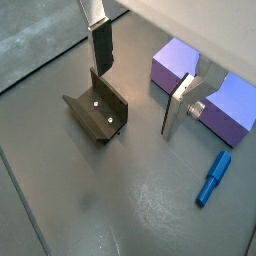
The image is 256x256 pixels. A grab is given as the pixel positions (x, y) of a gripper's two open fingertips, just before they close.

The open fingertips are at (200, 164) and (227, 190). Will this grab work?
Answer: Yes

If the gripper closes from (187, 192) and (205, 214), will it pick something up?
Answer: No

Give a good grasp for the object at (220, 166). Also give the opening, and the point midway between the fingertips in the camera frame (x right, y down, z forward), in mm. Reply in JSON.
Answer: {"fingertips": [[201, 169], [223, 190]], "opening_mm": 44, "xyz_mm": [166, 74, 296]}

